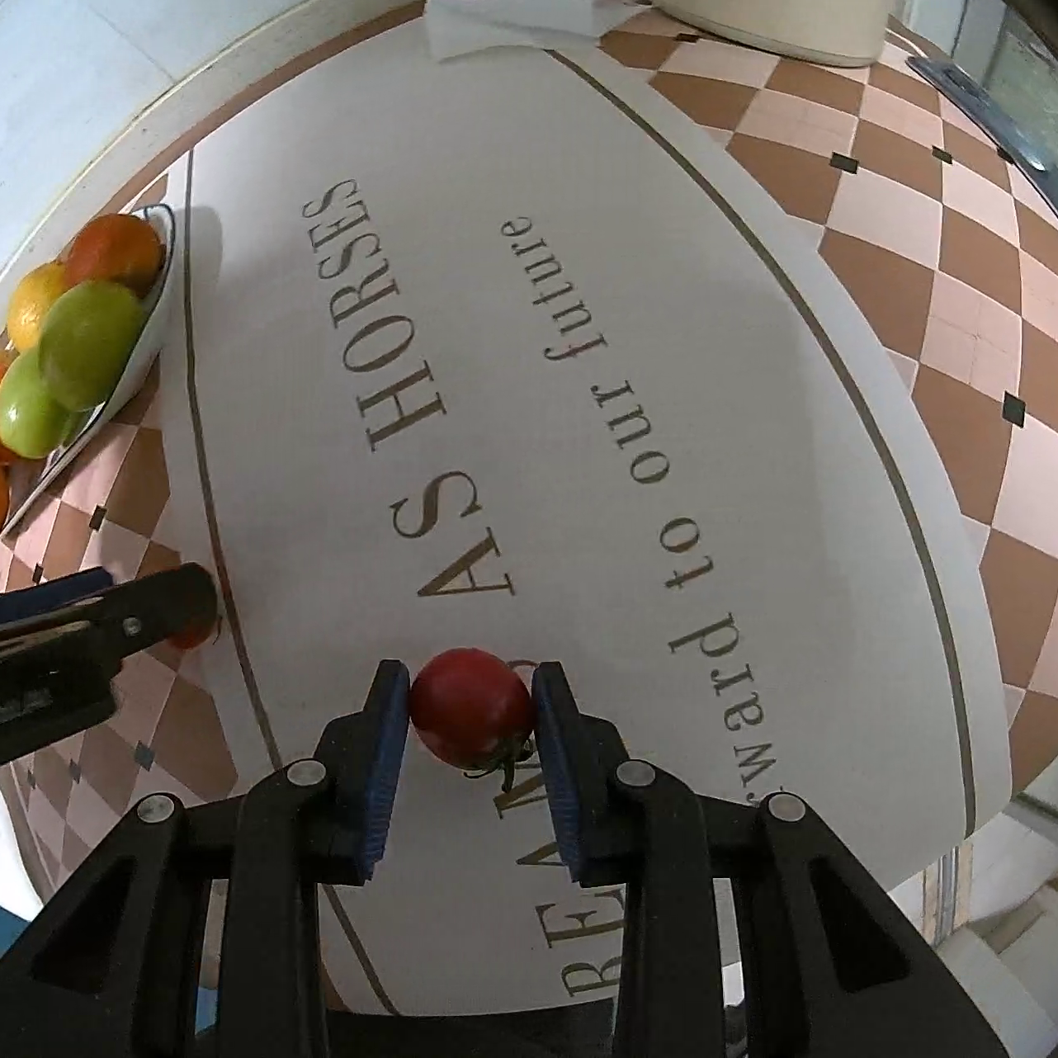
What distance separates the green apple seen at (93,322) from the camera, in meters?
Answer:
0.156 m
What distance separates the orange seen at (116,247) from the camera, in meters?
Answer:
0.169 m
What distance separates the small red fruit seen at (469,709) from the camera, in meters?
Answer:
0.109 m
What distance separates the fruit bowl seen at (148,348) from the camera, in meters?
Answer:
0.189 m
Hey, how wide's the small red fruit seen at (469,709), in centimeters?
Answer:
3.0 cm
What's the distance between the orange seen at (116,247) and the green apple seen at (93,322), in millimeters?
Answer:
51 mm
